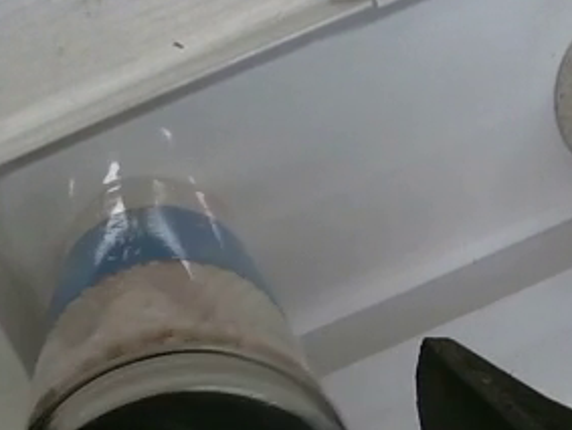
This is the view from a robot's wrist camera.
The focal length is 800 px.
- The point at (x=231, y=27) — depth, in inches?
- 9.9 in
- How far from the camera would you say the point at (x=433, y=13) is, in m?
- 0.261 m
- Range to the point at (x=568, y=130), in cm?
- 27.4 cm
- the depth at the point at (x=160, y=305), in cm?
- 13.7 cm
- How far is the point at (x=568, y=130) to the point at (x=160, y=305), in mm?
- 184 mm
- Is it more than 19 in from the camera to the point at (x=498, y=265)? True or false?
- false
